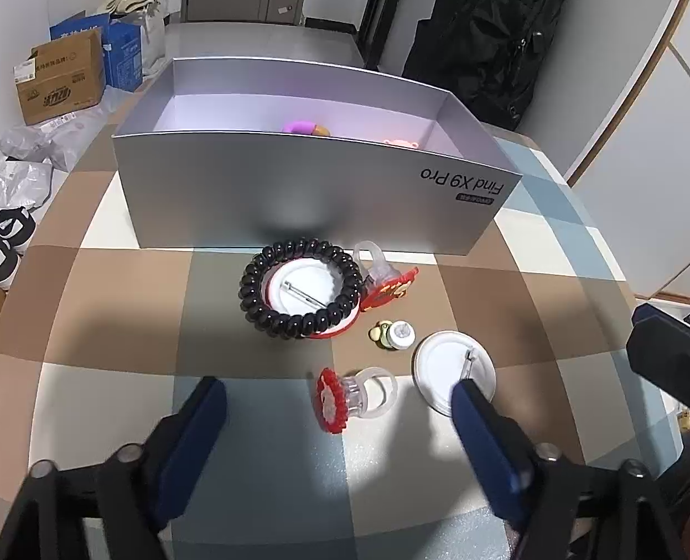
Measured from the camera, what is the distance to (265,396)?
0.119 m

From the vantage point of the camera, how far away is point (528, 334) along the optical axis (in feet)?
0.553

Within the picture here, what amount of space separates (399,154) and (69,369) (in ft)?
0.524

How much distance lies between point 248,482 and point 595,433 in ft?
0.587

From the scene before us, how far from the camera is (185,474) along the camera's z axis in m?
0.069

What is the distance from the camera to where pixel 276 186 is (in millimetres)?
132

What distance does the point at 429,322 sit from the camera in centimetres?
15.8

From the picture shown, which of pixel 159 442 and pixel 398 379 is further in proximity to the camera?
pixel 398 379

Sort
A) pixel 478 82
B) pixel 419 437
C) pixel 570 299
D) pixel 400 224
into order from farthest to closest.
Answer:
1. pixel 478 82
2. pixel 570 299
3. pixel 400 224
4. pixel 419 437

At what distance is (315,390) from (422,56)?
618mm

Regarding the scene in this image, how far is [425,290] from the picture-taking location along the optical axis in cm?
16.9

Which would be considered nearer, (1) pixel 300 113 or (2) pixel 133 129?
(2) pixel 133 129

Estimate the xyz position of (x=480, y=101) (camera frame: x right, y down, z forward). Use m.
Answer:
(0.211, -0.280, 0.450)

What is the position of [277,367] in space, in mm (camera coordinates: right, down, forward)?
(-26, 34, 127)

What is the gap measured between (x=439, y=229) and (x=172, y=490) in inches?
6.27

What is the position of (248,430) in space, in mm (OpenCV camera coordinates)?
(-34, 53, 110)

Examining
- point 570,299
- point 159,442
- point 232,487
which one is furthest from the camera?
point 570,299

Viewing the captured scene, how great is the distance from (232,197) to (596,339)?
23.1cm

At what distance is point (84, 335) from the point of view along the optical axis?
0.111 m

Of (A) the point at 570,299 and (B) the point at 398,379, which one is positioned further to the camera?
(A) the point at 570,299

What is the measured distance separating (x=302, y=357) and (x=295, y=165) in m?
0.075

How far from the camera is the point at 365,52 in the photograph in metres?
1.646

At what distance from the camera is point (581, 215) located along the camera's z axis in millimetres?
274
